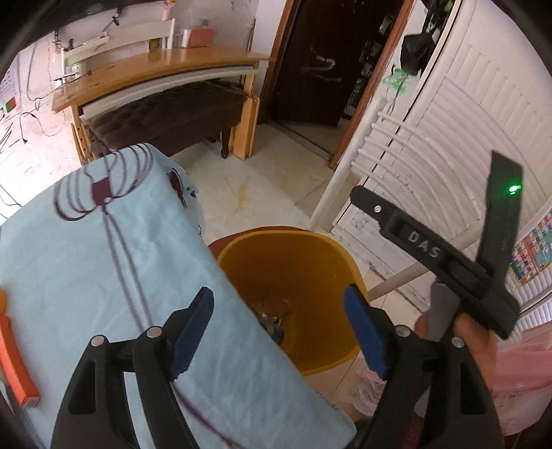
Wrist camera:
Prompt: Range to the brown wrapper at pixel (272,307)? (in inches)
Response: roughly 17.7 inches

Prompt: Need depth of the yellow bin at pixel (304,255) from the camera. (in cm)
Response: roughly 37.5 centimetres

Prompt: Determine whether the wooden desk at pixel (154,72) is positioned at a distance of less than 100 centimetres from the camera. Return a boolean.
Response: true

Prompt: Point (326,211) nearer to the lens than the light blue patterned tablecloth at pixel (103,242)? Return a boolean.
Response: false

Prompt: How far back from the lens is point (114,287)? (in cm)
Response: roughly 12.4 centimetres

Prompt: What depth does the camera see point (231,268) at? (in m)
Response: roughly 0.327 metres

